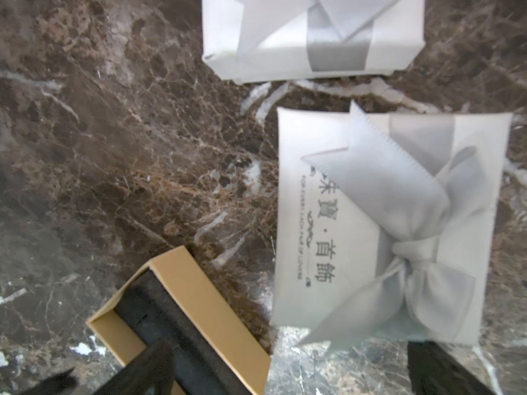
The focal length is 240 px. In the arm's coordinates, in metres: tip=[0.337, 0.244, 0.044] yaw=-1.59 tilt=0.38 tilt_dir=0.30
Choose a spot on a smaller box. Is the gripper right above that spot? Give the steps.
Smaller box: pixel (199, 301)
Spot straight below the gripper: (298, 307)
Gap right in the picture ≈ -0.047 m
Gap up in the picture ≈ 0.007 m
Picture right, in the arm's axes = (cos(yaw), sin(yaw)) = (cos(-1.59), sin(-1.59)) = (-0.019, -1.000)
Picture up, in the arm's axes = (-sin(yaw), cos(yaw)) = (1.000, -0.019)
Move = gap right × picture right + gap up × picture up = -0.047 × (-0.019, -1.000) + 0.007 × (1.000, -0.019) = (0.008, 0.047) m
Target = tip + move = (0.337, 0.244) + (0.008, 0.047) = (0.345, 0.291) m
Length of the move = √(0.008² + 0.047²) = 0.048 m
Lined up (within 0.02 m)? 0.048 ≥ 0.02, so no
